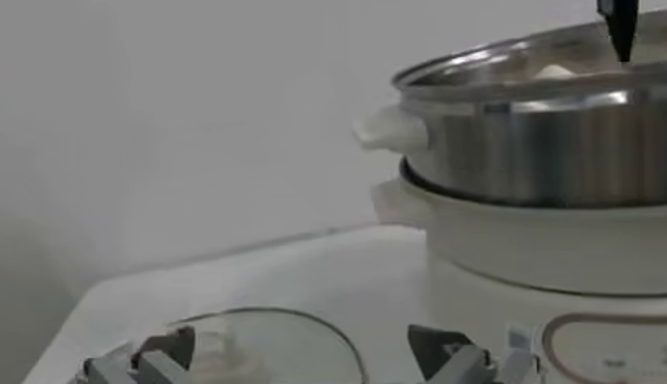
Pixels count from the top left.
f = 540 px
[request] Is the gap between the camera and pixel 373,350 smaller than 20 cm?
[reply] No
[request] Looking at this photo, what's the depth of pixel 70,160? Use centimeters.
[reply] Somewhere near 68.5 cm.
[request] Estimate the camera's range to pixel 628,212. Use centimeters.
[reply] That's 29.9 cm.
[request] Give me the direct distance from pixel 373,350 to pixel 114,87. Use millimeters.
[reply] Straight line: 463 mm.
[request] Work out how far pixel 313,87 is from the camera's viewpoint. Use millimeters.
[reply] 694 mm, roughly.
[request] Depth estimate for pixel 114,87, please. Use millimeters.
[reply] Roughly 667 mm from the viewpoint.
